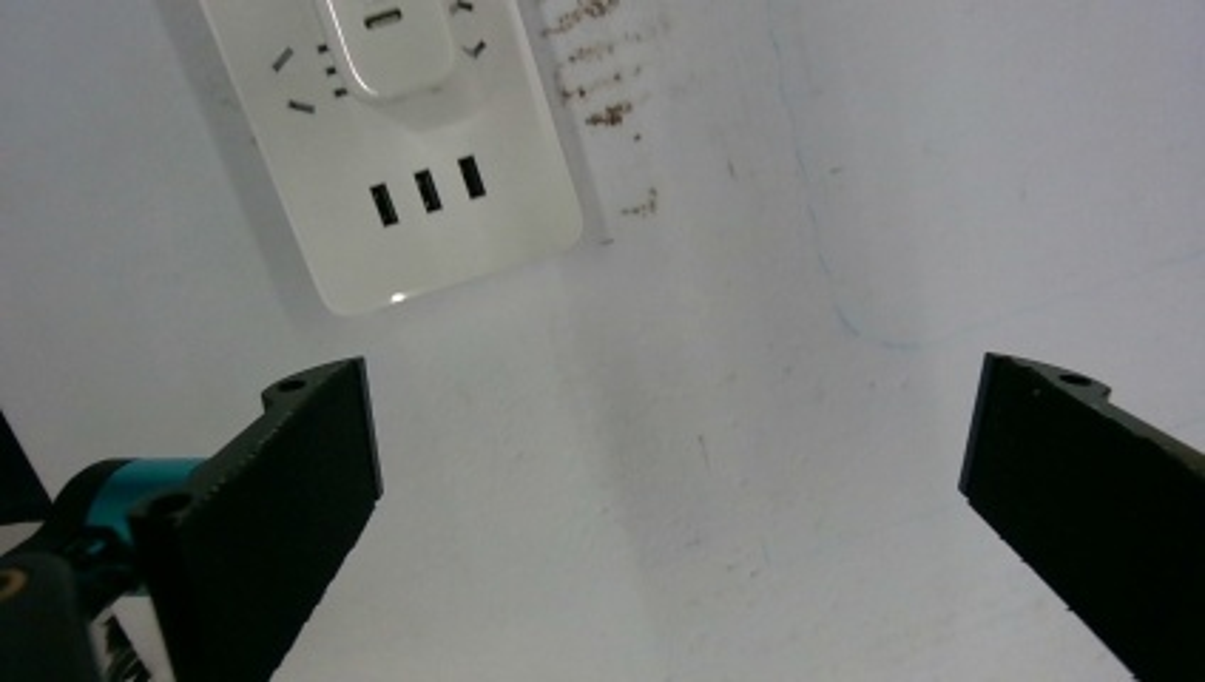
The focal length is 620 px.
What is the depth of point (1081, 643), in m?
0.275
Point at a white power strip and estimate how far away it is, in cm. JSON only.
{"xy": [390, 86], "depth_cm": 18.2}
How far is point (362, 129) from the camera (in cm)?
18.3
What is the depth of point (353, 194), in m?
0.187
